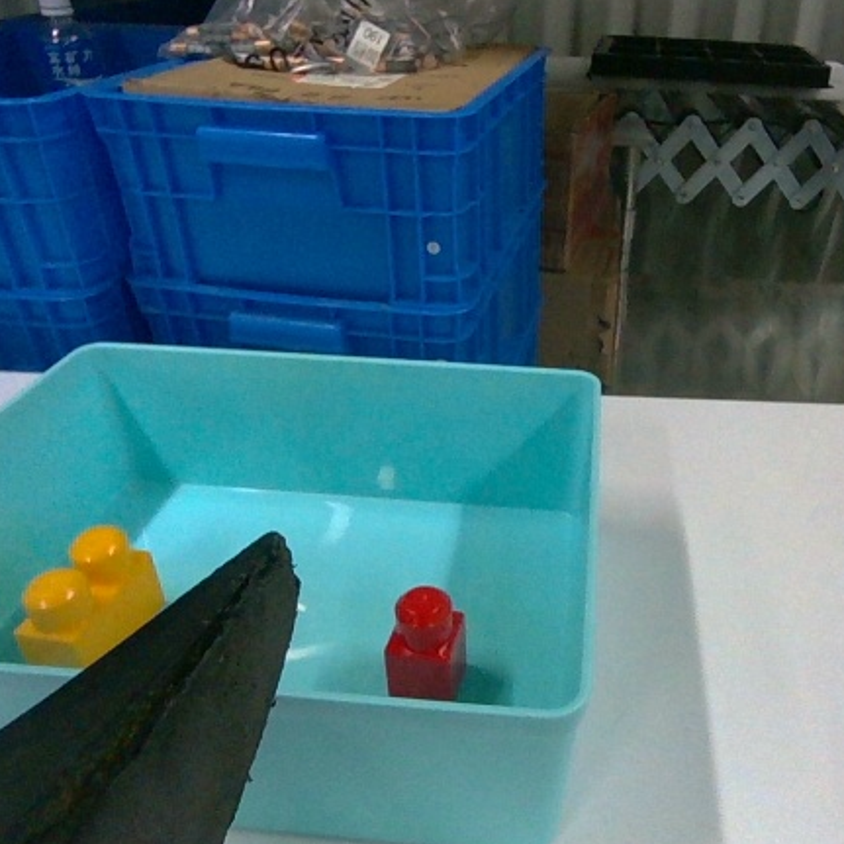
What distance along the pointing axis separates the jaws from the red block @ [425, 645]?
17.0 cm

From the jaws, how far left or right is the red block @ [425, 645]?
left: 6.2 cm

